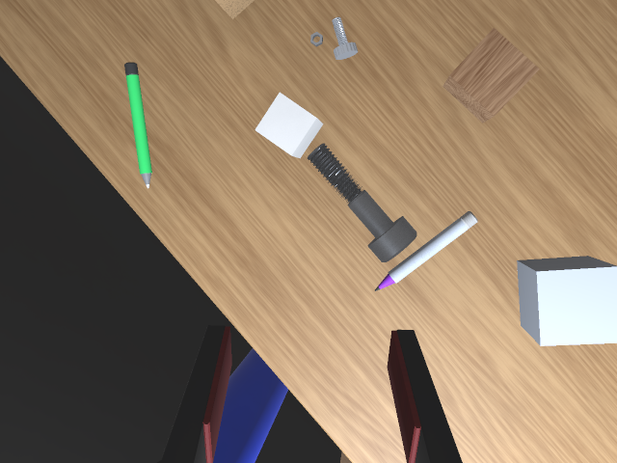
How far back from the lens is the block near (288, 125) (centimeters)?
40.2
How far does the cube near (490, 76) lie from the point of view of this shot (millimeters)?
375
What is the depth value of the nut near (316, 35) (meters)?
0.431
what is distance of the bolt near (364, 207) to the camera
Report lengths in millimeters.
413
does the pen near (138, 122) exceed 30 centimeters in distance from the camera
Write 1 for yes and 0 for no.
1
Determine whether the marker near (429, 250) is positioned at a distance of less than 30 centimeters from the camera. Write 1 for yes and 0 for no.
0
